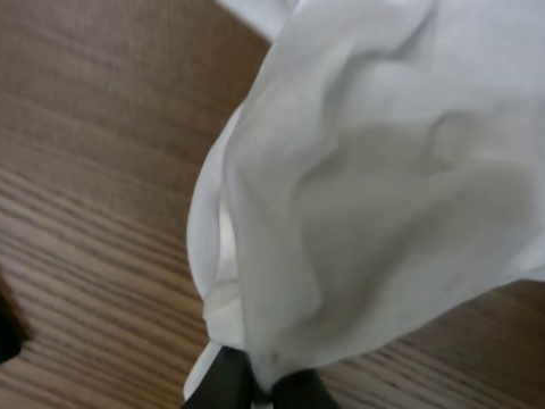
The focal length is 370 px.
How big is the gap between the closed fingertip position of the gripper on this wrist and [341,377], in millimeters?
104

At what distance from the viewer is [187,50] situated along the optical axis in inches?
5.35

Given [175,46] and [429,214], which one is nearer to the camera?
[175,46]

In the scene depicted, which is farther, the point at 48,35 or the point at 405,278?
the point at 405,278

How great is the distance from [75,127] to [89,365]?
108 mm

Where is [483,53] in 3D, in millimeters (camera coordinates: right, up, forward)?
(81, 58, 142)

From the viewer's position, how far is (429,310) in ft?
0.56

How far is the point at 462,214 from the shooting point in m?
0.16

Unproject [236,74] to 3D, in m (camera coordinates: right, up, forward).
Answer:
(-0.014, 0.049, 0.139)

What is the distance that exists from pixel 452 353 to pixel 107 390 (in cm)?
16.5

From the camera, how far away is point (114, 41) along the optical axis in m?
0.13

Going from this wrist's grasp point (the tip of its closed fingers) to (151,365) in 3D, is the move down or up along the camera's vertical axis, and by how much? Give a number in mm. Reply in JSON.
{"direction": "down", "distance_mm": 41}

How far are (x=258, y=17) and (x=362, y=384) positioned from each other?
17.0 centimetres

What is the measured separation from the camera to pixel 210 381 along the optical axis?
0.06 m

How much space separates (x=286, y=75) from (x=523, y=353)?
17.2cm

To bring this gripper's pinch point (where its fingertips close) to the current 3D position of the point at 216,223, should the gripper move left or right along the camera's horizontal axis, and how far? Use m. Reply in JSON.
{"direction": "left", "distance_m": 0.020}

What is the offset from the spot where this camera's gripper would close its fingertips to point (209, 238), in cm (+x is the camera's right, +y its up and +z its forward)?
(-2.3, 2.0, 5.4)

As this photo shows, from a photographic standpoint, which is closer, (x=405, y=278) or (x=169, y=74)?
(x=169, y=74)

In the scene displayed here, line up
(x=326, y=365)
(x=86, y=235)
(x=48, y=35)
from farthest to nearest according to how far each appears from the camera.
(x=326, y=365) → (x=86, y=235) → (x=48, y=35)

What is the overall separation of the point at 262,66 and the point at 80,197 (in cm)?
8.9

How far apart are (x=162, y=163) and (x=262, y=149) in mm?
40

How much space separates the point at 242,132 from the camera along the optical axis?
0.14 m

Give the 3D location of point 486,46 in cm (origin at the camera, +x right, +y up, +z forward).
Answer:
(8.2, 6.1, 14.2)

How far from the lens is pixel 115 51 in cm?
13.4

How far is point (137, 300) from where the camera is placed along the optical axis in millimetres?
161

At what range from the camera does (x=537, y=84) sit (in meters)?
0.15

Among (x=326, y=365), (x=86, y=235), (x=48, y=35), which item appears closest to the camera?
(x=48, y=35)
